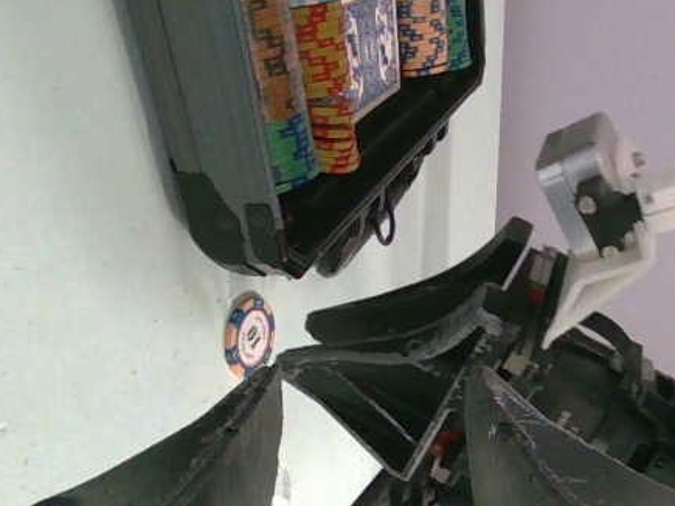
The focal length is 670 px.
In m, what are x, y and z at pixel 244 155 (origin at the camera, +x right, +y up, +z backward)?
(-0.033, 0.034, -0.243)

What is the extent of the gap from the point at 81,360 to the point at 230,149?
0.09 meters

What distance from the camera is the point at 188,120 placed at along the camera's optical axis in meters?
0.25

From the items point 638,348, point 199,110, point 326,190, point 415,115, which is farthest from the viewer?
point 415,115

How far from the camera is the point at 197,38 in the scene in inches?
9.05

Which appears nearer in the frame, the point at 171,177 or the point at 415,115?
the point at 171,177

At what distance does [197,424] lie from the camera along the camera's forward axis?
0.345ft

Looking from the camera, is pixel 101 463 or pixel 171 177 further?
pixel 171 177

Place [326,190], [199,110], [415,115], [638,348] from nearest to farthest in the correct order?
[199,110] → [638,348] → [326,190] → [415,115]

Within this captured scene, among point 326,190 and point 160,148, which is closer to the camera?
point 160,148

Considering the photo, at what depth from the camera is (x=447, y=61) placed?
1.499ft

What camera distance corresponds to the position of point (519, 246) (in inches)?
10.94

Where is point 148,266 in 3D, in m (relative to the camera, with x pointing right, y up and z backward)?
(-0.073, -0.006, -0.265)

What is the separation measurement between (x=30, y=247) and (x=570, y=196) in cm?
17.5

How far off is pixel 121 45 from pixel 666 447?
24.8cm

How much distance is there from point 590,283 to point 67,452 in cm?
19.3

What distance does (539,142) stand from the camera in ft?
2.66

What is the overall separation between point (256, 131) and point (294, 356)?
4.48 inches

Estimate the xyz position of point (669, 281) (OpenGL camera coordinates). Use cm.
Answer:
(39.9, -3.4, -77.5)

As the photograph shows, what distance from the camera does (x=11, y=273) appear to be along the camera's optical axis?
0.688ft

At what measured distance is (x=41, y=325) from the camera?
22.0 centimetres

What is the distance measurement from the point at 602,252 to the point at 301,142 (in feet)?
0.40

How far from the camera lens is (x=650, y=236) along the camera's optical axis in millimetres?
218
